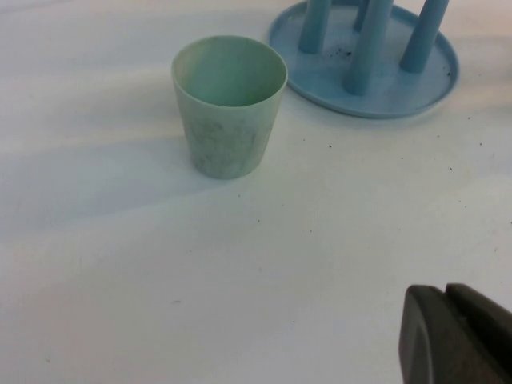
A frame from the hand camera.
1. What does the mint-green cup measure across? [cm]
7.2 cm
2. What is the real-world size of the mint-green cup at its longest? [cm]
10.3 cm
